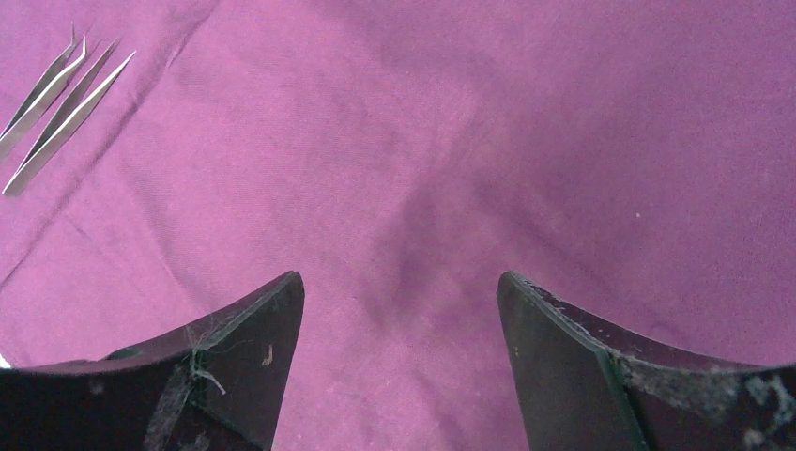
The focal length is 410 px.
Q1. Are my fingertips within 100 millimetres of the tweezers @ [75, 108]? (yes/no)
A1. No

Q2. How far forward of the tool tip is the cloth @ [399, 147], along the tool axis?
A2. Roughly 9.9 centimetres

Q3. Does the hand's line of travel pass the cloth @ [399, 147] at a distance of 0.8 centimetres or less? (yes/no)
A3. No

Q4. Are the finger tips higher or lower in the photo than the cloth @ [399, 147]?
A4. Lower

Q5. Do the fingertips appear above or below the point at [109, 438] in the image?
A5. Above

